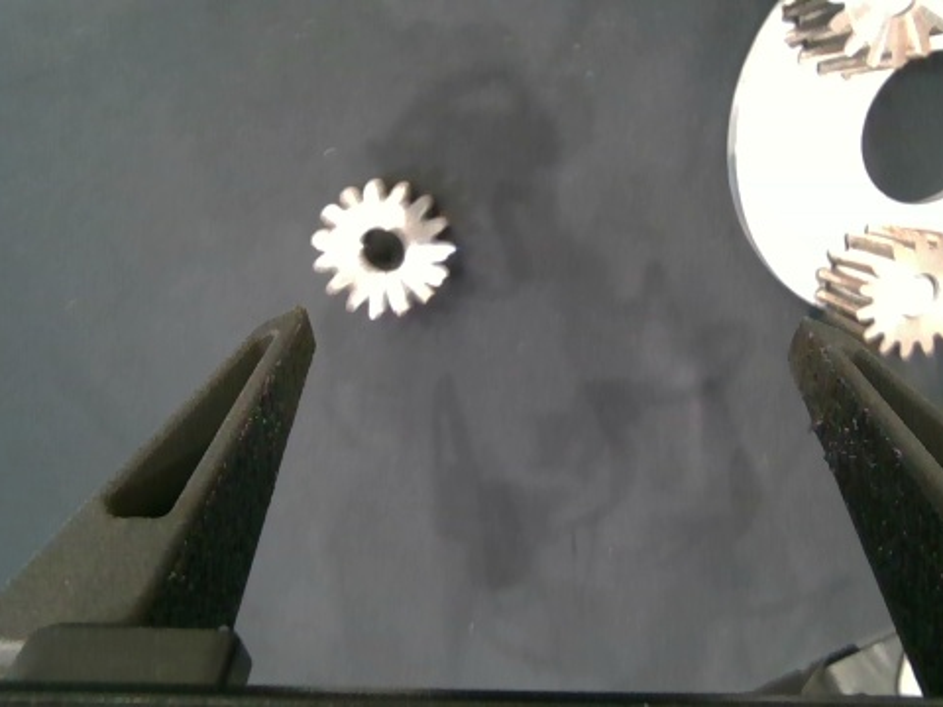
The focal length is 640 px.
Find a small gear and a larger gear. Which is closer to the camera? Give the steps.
Small gear: pixel (384, 252), depth ≈ 20.8 cm
Larger gear: pixel (859, 36), depth ≈ 18.0 cm
Compare the depths: 18.0 < 20.8
Closer: larger gear
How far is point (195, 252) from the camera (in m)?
0.222
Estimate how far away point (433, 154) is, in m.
0.217
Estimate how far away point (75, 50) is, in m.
0.199
